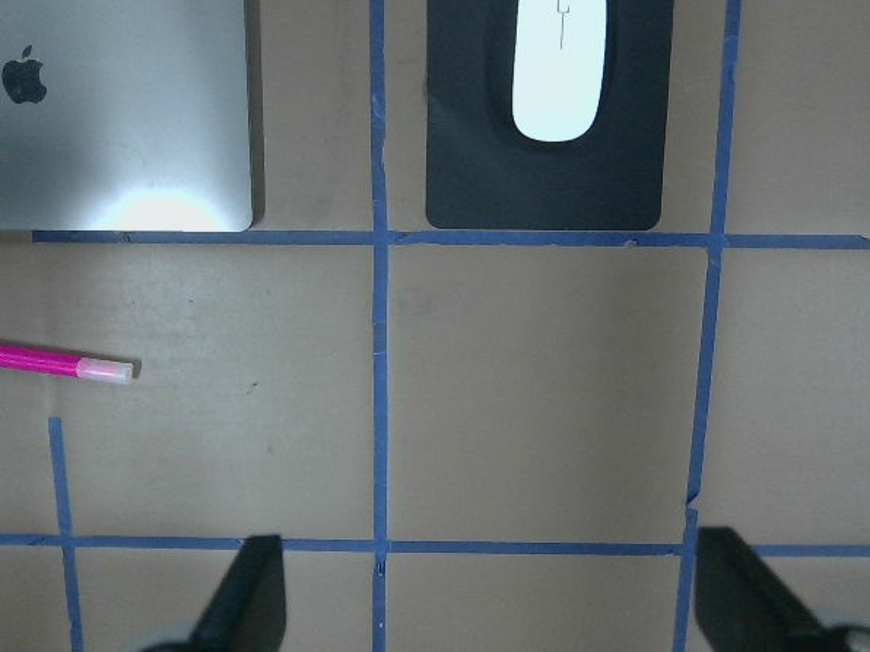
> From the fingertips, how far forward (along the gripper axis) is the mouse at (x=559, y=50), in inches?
12.0 inches
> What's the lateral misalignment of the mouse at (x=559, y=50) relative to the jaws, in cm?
Right by 6.8 centimeters
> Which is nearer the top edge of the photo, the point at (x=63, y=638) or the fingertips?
The fingertips
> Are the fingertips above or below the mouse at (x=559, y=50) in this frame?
Below
